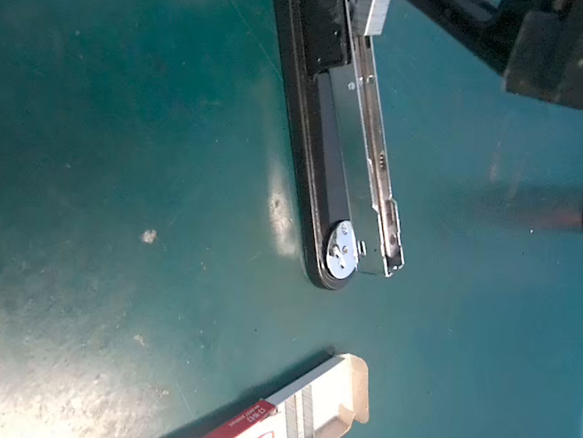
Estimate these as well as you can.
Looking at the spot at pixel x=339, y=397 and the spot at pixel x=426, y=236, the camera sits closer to the spot at pixel x=339, y=397.
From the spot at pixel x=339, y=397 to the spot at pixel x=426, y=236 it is 118 mm.
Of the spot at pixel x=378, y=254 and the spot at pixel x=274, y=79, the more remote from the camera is the spot at pixel x=378, y=254.
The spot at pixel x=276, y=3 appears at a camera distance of 206 mm.
